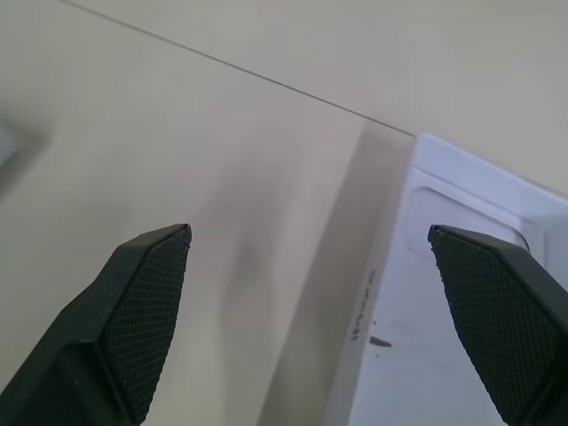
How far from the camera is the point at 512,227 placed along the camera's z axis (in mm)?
178

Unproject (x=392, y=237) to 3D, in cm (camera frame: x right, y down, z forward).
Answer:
(4.7, 1.0, 14.5)

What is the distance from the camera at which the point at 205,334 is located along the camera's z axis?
0.410ft

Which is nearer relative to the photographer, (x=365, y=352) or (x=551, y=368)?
(x=551, y=368)

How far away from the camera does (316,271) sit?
0.144m

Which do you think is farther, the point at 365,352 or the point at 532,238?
the point at 532,238

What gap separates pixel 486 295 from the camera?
0.074m

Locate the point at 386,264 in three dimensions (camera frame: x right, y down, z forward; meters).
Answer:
(0.042, 0.020, 0.137)

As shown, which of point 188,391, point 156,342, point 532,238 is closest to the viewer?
point 156,342

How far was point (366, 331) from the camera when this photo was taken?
12.5 cm

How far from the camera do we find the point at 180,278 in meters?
0.089

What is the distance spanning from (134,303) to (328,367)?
86 mm

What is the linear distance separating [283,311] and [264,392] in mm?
29

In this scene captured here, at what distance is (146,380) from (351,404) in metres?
0.073

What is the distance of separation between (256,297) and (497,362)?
85 millimetres

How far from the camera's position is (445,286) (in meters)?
0.092

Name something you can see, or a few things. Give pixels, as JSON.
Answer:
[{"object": "lid", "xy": [444, 355]}]

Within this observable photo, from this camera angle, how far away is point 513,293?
0.066 m
